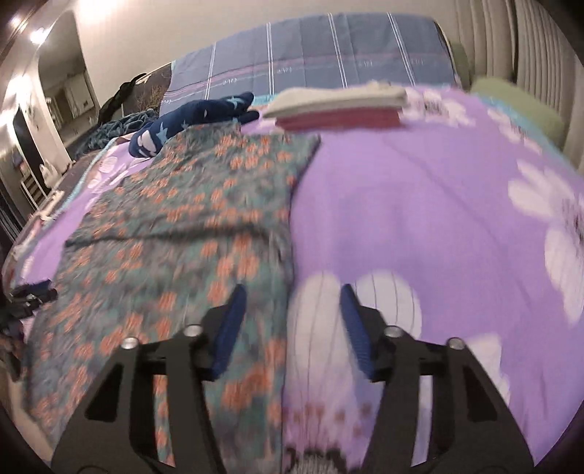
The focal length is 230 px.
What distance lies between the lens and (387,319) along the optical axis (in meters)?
0.117

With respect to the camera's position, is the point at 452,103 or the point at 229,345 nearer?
the point at 229,345

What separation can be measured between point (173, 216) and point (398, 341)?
0.792 feet

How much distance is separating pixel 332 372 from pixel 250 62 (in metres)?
1.128

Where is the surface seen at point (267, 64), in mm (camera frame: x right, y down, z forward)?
(-111, -747, 798)

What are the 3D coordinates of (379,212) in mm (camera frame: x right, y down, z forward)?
(70, -16, 171)

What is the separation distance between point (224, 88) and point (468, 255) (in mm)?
1063

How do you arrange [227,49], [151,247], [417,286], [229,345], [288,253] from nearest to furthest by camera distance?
[229,345], [417,286], [288,253], [151,247], [227,49]

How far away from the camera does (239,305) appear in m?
0.106

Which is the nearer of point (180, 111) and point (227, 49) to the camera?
point (180, 111)

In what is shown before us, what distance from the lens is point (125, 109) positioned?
100.3cm

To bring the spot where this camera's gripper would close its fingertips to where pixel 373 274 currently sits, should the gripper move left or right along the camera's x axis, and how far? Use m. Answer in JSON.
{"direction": "right", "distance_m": 0.051}

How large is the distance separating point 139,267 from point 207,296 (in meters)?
0.099

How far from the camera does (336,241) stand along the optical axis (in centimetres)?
16.0

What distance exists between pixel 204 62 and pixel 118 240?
1.098 meters

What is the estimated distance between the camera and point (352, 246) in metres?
0.155

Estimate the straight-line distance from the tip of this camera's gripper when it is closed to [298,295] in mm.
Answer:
12

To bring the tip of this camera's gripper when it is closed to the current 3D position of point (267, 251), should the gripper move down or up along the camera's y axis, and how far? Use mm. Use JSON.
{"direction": "up", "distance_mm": 21}

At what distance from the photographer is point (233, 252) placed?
0.179 metres

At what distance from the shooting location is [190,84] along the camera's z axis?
0.861 meters

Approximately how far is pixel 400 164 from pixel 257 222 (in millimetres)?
156

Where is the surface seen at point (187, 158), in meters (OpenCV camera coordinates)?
(-0.186, -0.130, 0.353)

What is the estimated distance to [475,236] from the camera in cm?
12.8

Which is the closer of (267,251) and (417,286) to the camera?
(417,286)

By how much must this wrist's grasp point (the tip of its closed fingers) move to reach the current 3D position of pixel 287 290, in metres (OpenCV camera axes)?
(-0.004, 0.002, 0.012)

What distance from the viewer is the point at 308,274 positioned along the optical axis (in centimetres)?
14.8

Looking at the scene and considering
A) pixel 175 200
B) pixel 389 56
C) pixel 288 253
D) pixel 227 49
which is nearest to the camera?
pixel 288 253
